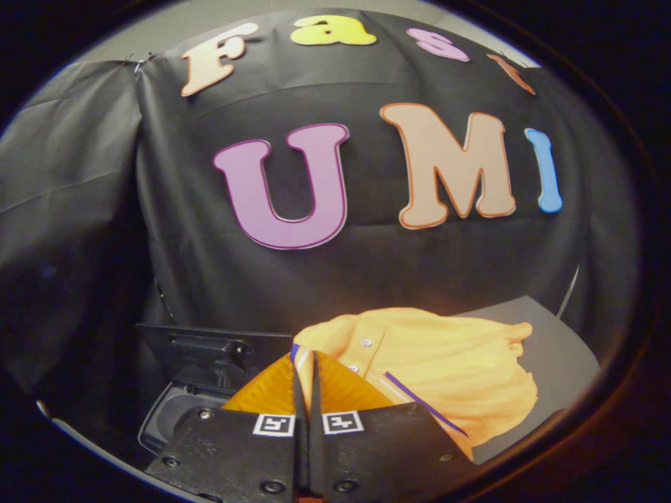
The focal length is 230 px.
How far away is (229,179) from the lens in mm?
459

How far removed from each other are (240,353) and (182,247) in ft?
1.177

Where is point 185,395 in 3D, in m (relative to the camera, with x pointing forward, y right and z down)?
(0.355, -0.350, 0.400)

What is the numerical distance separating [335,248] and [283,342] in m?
0.263

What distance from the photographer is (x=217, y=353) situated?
31.0 cm

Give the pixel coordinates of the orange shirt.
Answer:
(444, 364)

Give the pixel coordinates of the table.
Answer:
[555,349]

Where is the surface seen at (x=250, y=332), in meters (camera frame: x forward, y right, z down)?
(0.319, -0.130, 0.145)

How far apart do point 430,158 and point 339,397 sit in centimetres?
47.5

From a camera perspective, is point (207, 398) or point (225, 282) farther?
point (225, 282)

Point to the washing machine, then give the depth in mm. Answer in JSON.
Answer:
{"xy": [184, 405], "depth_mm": 327}

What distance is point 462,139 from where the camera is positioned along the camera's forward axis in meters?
0.383

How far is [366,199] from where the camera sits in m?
0.457

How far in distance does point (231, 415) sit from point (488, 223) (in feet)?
1.938

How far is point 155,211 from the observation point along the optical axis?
1.391 ft

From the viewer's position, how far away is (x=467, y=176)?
16.20 inches

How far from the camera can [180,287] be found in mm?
499

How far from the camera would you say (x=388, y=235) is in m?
0.485
